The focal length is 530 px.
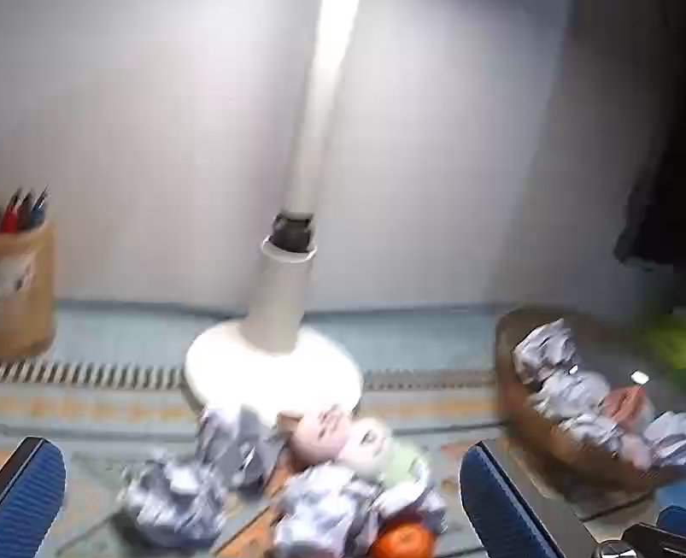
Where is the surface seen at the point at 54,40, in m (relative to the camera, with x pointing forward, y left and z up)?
(0.359, 0.233, 0.205)

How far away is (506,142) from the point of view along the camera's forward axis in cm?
53.6

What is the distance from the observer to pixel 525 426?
42.3cm

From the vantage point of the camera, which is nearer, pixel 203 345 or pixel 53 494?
pixel 53 494

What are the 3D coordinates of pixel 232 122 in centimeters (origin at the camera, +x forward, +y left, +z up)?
(44.4, 9.5, 13.9)

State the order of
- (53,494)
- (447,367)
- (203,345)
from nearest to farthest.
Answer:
(53,494)
(203,345)
(447,367)

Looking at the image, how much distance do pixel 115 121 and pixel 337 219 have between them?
0.758 ft

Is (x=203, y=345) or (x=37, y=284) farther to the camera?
(x=203, y=345)

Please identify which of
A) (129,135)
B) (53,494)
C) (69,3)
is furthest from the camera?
(129,135)

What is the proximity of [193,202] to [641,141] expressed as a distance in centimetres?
55.7

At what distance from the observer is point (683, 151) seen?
476mm

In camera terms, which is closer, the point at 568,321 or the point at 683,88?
the point at 683,88

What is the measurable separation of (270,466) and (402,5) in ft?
1.330

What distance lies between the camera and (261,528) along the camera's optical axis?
32.0cm

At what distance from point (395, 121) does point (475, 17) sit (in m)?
0.137

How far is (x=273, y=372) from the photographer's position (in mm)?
449

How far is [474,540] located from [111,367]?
33.4 centimetres

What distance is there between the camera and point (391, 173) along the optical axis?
513mm

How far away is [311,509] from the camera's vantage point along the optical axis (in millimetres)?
299

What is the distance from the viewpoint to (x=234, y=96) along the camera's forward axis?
433mm

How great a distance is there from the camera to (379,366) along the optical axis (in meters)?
0.528

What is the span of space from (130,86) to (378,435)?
1.147 feet

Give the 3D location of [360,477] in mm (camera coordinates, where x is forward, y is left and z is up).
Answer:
(363, -16, -143)
